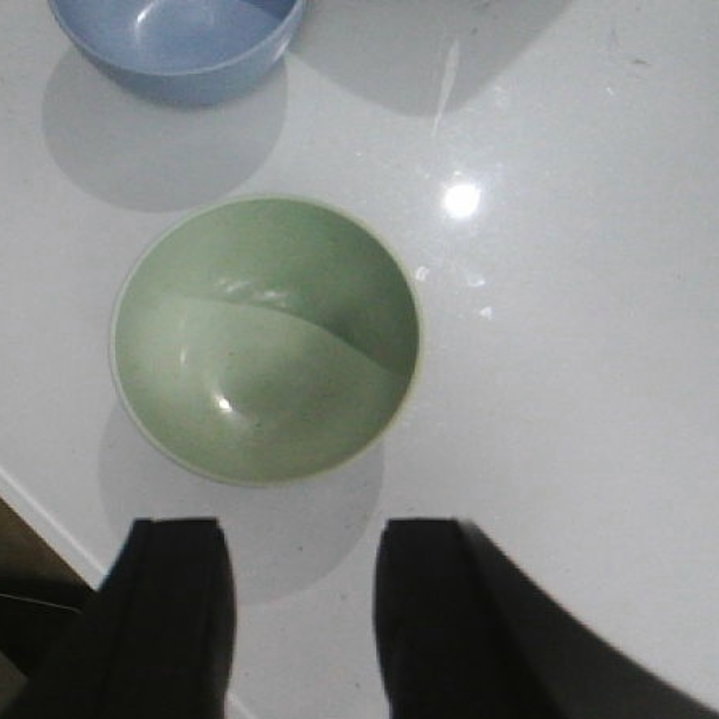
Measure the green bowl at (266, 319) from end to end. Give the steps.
Actual size: about 12.9 cm
Opposite edges: (120, 388), (410, 291)
Size in the image = sqrt((410 - 120)^2 + (388 - 291)^2) = 306 px
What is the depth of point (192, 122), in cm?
44.0
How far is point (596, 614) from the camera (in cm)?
35.3
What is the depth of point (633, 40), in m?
0.446
